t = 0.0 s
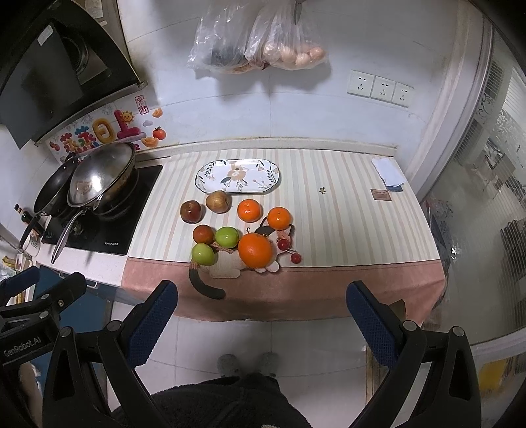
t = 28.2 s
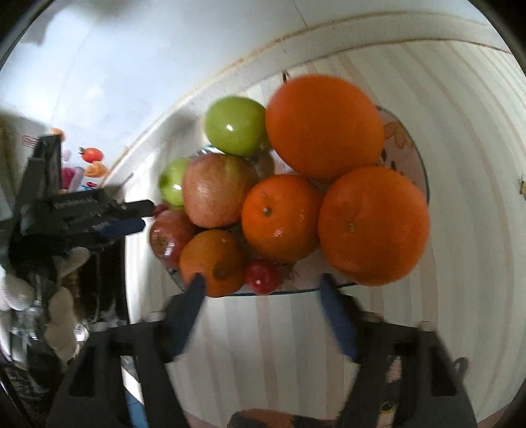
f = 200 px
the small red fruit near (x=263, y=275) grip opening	1.0 in
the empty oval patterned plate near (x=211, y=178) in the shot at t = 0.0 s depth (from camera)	26.0 in
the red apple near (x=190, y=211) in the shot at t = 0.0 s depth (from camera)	20.9 in
